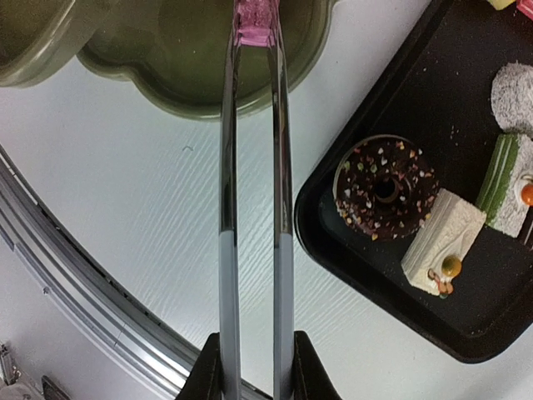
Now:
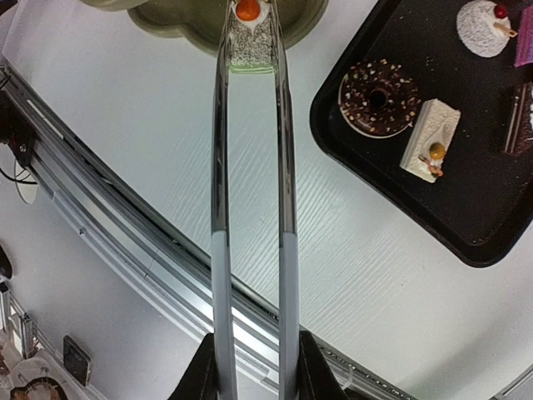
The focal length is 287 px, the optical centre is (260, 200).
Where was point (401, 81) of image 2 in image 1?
[421, 174]
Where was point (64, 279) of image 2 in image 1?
[35, 328]
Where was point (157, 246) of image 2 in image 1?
[124, 320]
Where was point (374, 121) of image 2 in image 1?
[378, 227]
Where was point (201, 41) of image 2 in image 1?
[155, 92]
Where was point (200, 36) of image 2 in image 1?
[154, 85]
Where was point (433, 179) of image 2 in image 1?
[440, 292]
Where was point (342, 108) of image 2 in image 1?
[338, 206]
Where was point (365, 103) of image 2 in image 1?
[369, 205]
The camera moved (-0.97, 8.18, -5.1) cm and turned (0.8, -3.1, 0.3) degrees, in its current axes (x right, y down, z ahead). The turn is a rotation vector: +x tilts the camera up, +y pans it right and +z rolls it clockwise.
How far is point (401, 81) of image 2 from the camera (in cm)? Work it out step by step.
In image 1: (421, 174)
Lens distortion: too large to triangulate
Depth ≈ 19.8 cm
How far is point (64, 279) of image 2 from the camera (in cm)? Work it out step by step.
In image 1: (35, 328)
Lens distortion: too large to triangulate
Depth ≈ 41.6 cm
